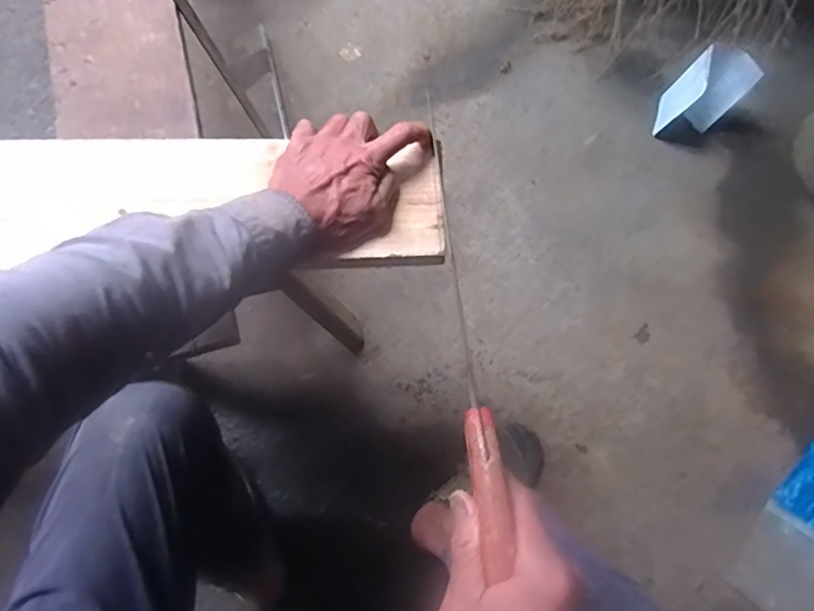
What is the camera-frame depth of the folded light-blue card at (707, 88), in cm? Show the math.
Edge pixels: (744, 51), (659, 139)
Physical span across the line of sight ≈ 22.1 cm
Apparent span = sqrt((744 - 659)^2 + (139 - 51)^2) = 122 px
Focal length ≈ 550 px
Depth = focal length * physical span / apparent span = 550 * 22.1 / 122 = 99.6 cm
